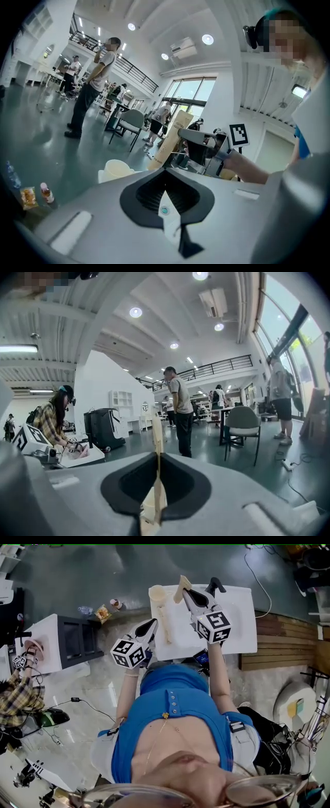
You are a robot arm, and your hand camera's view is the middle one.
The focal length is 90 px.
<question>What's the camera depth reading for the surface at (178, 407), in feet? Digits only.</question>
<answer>4.3</answer>
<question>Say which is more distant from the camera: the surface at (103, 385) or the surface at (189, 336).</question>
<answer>surface at (189, 336)</answer>
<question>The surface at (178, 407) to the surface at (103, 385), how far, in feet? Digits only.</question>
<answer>10.2</answer>
